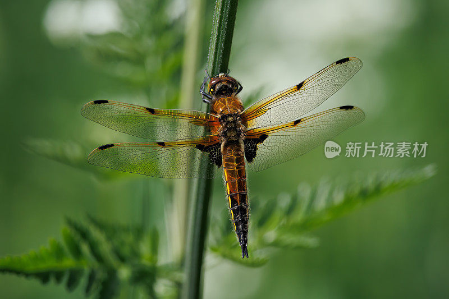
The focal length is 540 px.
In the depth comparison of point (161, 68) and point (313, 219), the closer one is point (313, 219).
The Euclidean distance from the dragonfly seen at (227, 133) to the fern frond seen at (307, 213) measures 2.8 cm.
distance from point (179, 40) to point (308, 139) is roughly 4.9 cm
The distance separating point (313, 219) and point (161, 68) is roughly 6.0 cm.
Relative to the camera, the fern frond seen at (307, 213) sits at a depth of 13.3 cm.
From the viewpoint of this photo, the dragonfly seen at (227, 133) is 13.7 cm away.
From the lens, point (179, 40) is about 15.9 cm away.
